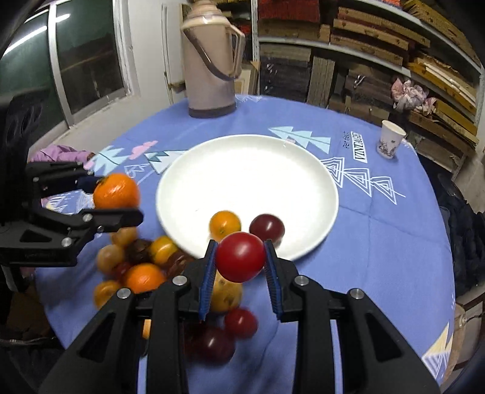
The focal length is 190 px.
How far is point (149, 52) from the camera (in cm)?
98.6
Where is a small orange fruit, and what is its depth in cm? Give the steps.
Location: (225, 224)
Edge pixels: (209, 231), (238, 217)
Span in the image = sqrt((238 - 209)^2 + (231 - 217)^2) = 32 px
True span ≈ 3.5 cm
Depth = focal length * true span / span in the image = 190 * 3.5 / 32 = 20.8 cm
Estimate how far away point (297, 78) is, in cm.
111.7
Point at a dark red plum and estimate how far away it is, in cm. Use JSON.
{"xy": [267, 228], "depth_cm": 19.3}
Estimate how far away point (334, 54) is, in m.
0.880
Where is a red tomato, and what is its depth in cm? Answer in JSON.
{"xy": [240, 256], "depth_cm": 9.9}
